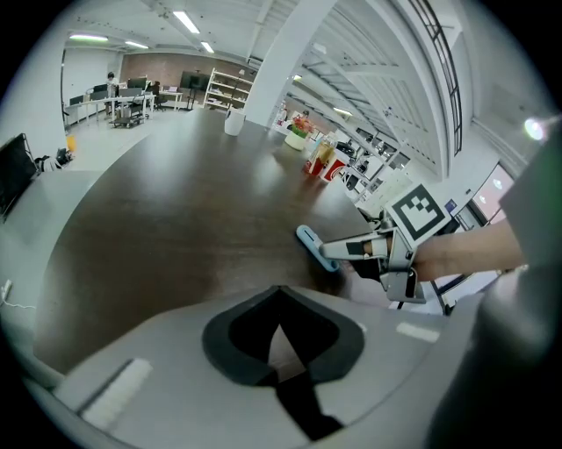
Q: Estimate depth: the surface at (299, 245).
A: Somewhere near 23.6 cm.
Q: Find the distance between the surface at (280, 158) and the surface at (233, 245).
A: approx 43.5 cm
Q: Next, the distance between the surface at (267, 238) and the surface at (299, 245).
A: 6.1 cm or so.
Q: Tell me the distance from the camera to the surface at (267, 238).
A: It's roughly 21.4 cm from the lens.
Q: How far is the surface at (333, 174) to the surface at (317, 246)?
A: Somewhere around 41.3 cm.
Q: Depth estimate for the surface at (280, 158), please.
A: Estimated at 49.3 cm.
Q: Distance from camera to the surface at (317, 246): does it exceed 30 cm? Return a boolean.
A: false
Q: Tell me the distance from the camera to the surface at (296, 110).
A: Its depth is about 429.5 cm.
